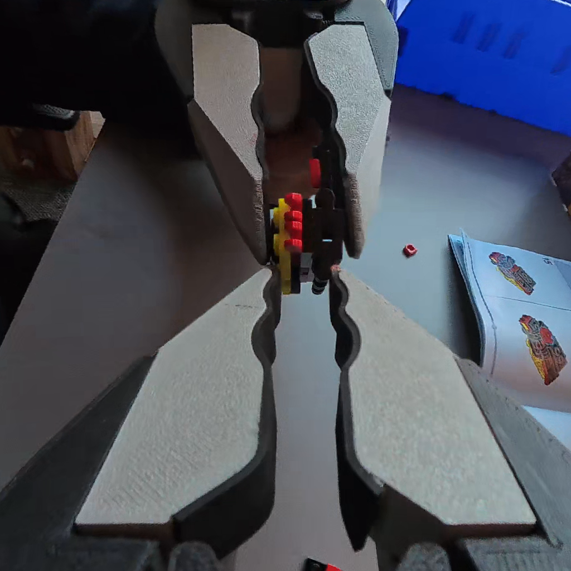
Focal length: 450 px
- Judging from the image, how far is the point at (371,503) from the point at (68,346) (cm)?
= 19.8
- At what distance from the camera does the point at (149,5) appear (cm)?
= 29.9
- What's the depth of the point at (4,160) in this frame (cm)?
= 121.7
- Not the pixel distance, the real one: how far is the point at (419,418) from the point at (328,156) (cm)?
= 10.8
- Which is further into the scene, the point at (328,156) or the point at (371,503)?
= point at (328,156)
